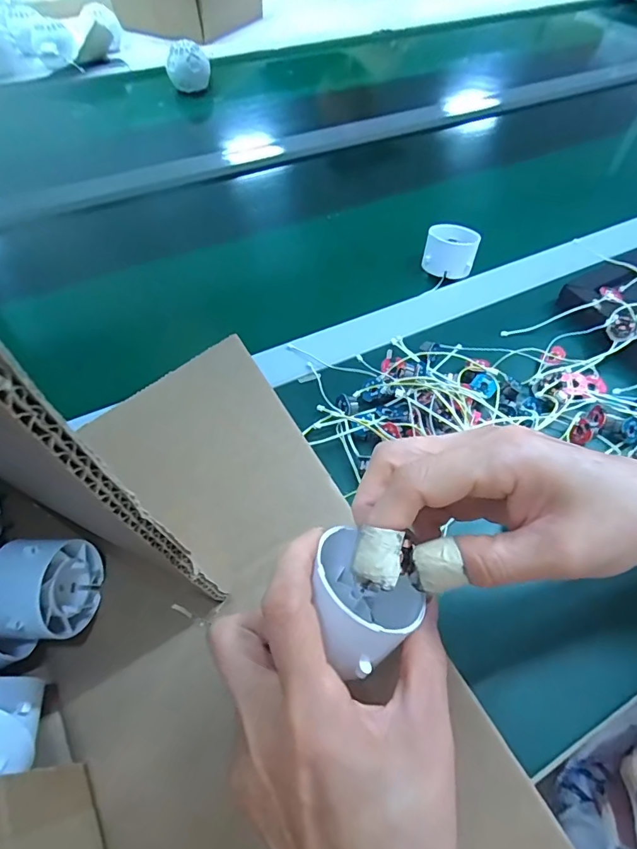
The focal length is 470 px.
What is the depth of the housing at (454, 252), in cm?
46.5
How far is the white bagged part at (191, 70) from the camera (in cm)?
70.1
